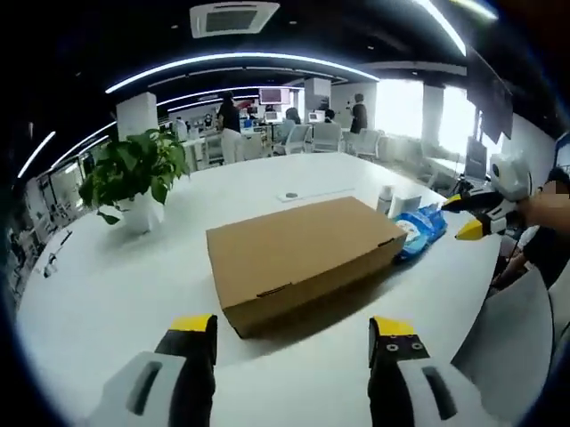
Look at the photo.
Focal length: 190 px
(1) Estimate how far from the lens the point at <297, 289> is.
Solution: 20.7 cm
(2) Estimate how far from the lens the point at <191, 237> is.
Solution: 41.5 cm
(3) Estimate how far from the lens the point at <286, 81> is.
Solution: 488.6 cm
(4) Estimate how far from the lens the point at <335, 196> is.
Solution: 60.1 cm
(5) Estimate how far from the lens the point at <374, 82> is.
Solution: 364.0 cm
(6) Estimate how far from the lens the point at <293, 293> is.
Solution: 20.7 cm
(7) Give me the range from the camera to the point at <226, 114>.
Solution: 209.3 cm
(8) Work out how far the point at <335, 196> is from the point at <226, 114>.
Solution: 236.6 cm
